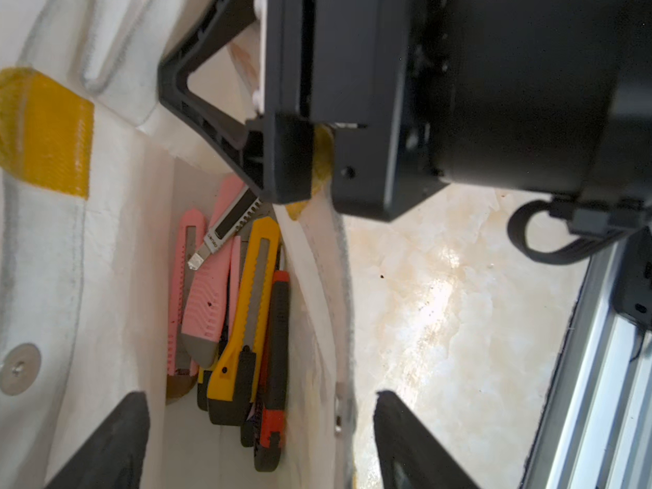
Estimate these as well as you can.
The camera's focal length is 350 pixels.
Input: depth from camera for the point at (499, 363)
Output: The camera is 36.4 centimetres from the point at (499, 363).
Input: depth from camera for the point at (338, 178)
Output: The camera is 7.9 centimetres from the point at (338, 178).
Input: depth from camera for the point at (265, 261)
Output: The camera is 28.6 centimetres from the point at (265, 261).
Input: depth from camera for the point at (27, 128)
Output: The camera is 9.7 centimetres from the point at (27, 128).
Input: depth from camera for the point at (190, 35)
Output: The camera is 10.4 centimetres from the point at (190, 35).
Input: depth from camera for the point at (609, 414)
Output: The camera is 37.9 centimetres from the point at (609, 414).
